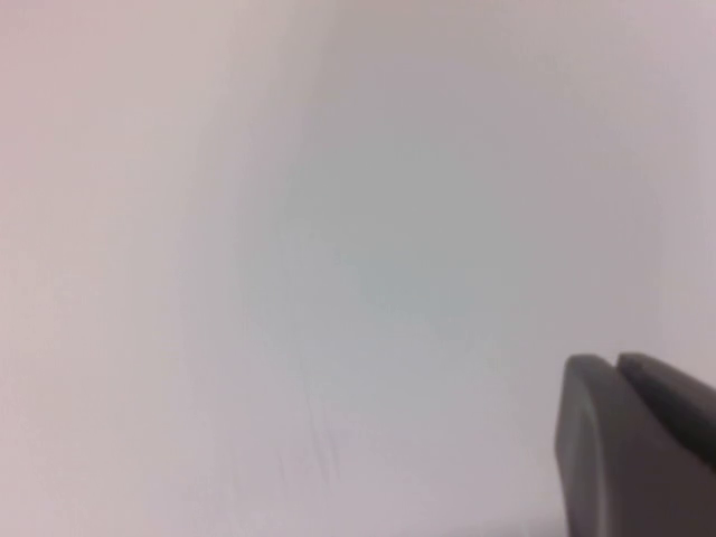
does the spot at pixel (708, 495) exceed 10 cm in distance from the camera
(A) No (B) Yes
(A)

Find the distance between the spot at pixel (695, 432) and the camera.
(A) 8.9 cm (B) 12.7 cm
(A)

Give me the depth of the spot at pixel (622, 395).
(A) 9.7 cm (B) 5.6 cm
(A)

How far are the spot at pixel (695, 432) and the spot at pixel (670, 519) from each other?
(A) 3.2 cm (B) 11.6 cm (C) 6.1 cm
(A)

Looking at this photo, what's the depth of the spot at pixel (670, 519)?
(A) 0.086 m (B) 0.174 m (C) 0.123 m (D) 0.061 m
(D)

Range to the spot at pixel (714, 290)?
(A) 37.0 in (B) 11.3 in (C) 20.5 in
(B)

